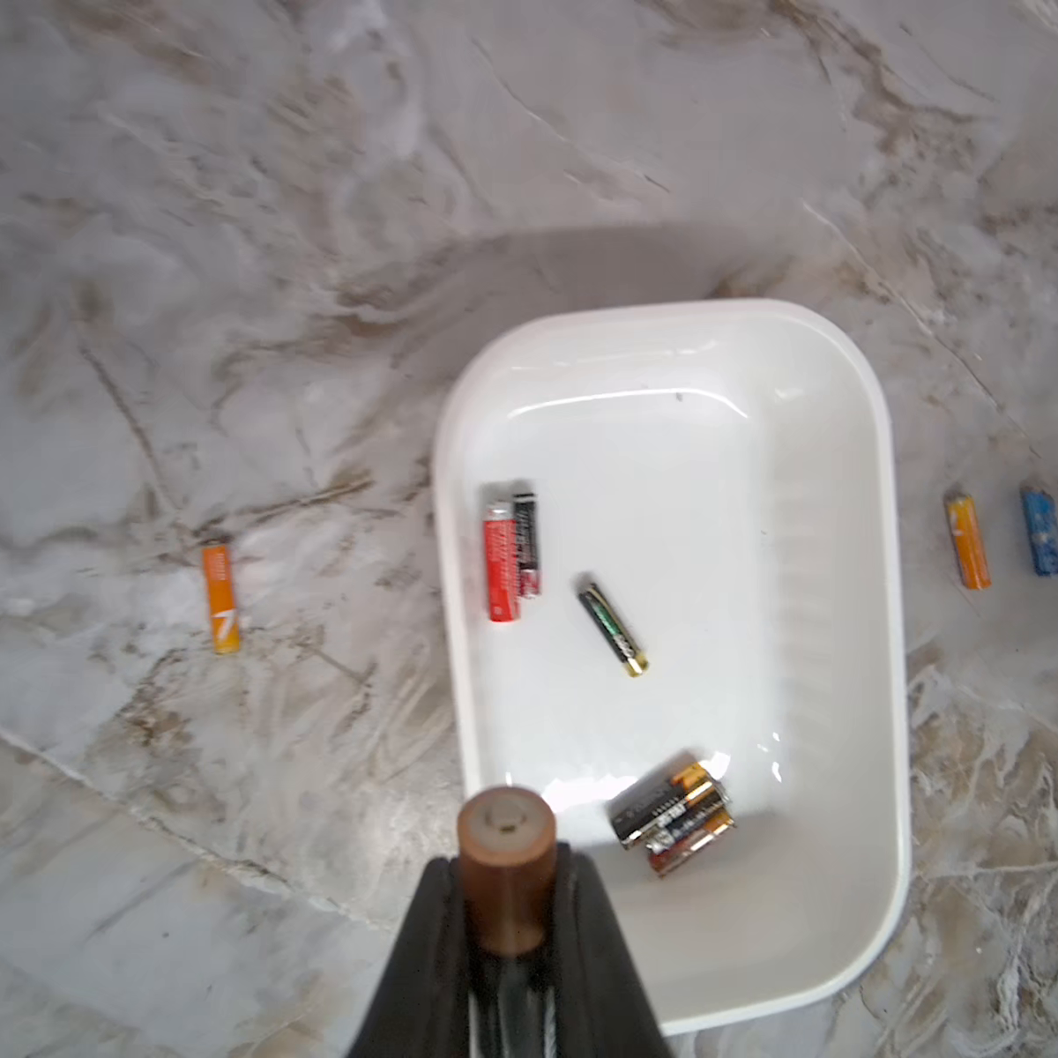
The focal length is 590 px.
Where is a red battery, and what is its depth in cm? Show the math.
Pixel: (500, 512)
Opposite edges: (498, 503), (505, 621)
Span in pixels = sqrt((505 - 498)^2 + (621 - 503)^2) = 118 px
True span ≈ 4.8 cm
Depth = focal length * true span / span in pixels = 590 * 4.8 / 118 = 24.0 cm
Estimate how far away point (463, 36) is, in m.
0.249
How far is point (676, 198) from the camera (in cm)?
26.3
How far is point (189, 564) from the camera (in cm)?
25.0
